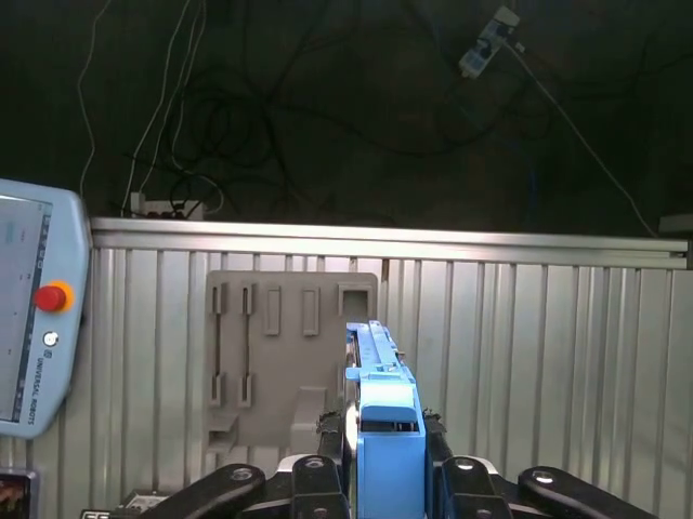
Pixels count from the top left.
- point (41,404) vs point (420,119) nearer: point (41,404)
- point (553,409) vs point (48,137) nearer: point (553,409)
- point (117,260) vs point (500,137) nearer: point (117,260)
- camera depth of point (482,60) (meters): 1.33
